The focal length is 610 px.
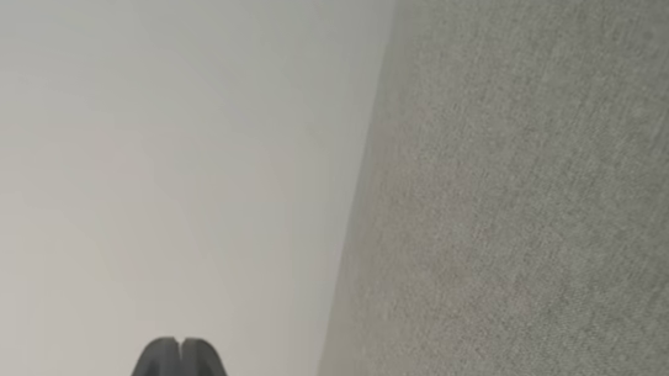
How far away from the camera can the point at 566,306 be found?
0.213 meters

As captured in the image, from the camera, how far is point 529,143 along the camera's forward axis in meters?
0.235

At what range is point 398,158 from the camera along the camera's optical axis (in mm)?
352

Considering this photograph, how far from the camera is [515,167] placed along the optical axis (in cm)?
24.2

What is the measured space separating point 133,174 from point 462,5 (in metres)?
0.370

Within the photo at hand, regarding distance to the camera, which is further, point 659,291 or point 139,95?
point 139,95

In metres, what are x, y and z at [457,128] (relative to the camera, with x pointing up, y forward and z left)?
(0.024, 0.283, -0.049)

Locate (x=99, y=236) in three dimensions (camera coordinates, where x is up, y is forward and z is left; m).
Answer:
(-0.047, 0.575, 0.231)

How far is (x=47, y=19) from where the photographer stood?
497 millimetres

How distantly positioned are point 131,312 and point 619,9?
21.09 inches

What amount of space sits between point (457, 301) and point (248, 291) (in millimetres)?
398

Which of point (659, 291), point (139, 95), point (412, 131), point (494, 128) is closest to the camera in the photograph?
point (659, 291)

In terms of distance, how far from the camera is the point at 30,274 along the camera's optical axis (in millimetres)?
568

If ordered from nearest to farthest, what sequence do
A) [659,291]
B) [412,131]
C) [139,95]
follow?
[659,291] → [412,131] → [139,95]

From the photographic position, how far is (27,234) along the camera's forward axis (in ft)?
1.815

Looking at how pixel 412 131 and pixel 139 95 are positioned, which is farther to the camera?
pixel 139 95

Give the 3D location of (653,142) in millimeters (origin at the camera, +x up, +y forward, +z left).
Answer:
(11, 186, -81)

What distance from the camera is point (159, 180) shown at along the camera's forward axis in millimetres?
574

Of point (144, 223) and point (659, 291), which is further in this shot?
point (144, 223)

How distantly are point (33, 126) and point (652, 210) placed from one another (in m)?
0.491

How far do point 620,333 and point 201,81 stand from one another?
432mm

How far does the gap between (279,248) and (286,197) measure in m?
0.057

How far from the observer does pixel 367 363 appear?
38.3 cm
